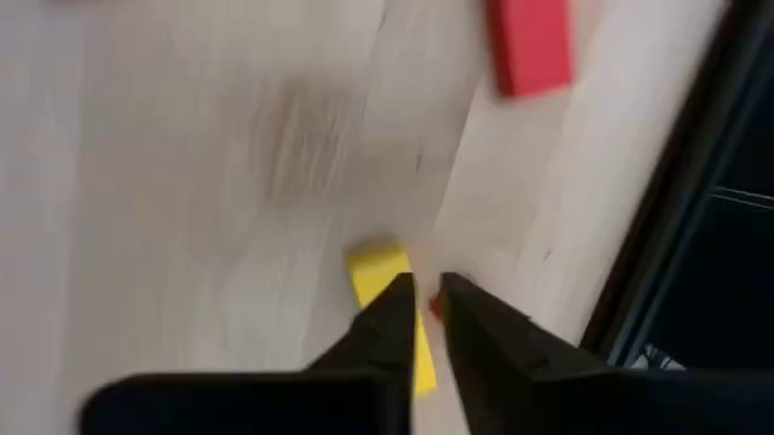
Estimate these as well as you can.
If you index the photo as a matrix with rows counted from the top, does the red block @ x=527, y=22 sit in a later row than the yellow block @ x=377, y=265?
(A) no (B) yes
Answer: A
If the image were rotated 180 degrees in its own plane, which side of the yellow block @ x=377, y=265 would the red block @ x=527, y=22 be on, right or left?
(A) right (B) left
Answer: B
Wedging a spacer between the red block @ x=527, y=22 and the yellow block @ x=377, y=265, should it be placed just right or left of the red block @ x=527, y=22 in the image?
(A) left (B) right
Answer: A
